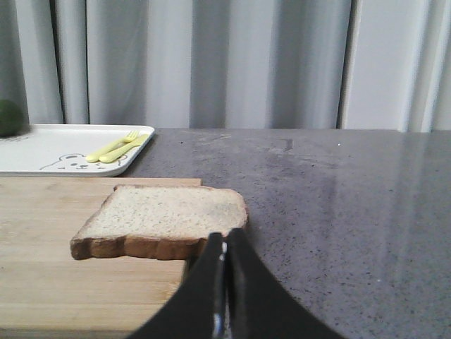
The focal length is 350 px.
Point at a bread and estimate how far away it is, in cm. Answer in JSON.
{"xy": [160, 222], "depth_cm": 29.6}
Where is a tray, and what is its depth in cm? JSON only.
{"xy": [52, 150], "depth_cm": 58.6}
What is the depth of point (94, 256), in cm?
27.4
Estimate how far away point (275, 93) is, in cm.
74.8
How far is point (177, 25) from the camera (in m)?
0.716
